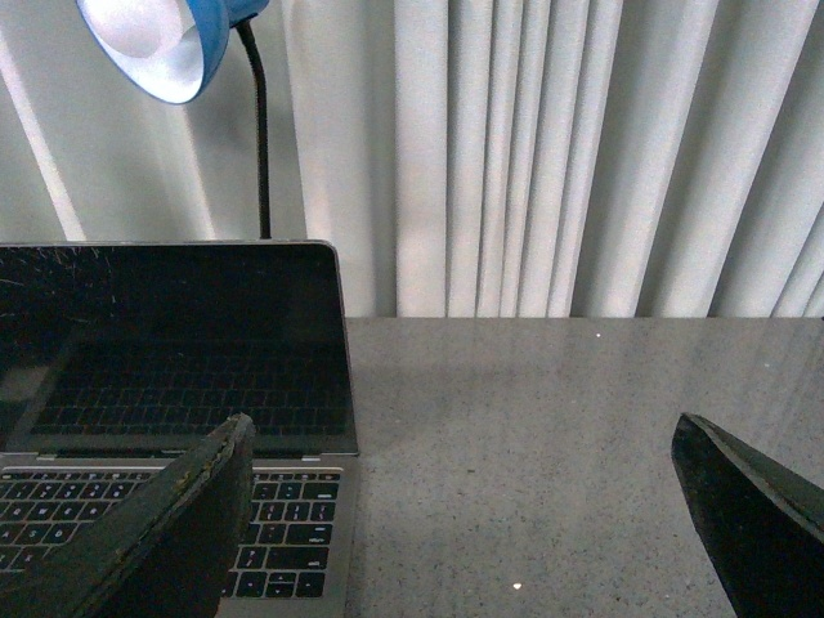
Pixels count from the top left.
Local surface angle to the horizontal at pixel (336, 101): 90°
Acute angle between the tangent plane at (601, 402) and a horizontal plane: 0°
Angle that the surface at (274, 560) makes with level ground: 3°
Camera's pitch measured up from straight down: 60°
